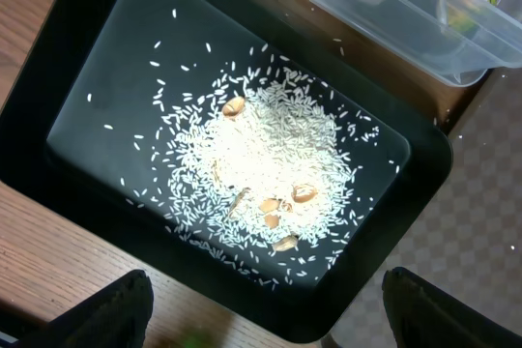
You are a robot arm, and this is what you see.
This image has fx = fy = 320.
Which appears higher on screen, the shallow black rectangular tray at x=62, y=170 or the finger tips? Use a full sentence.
The shallow black rectangular tray at x=62, y=170 is higher in the 2D image.
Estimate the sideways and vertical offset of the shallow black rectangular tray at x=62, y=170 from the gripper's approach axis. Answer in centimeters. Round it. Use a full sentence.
The sideways and vertical offset from the gripper's axis to the shallow black rectangular tray at x=62, y=170 is 16 cm left and 3 cm down.
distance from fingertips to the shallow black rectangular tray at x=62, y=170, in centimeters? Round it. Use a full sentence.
The gap between the jaw tips and the shallow black rectangular tray at x=62, y=170 is about 22 cm.
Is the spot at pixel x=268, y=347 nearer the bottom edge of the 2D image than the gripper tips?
Yes.
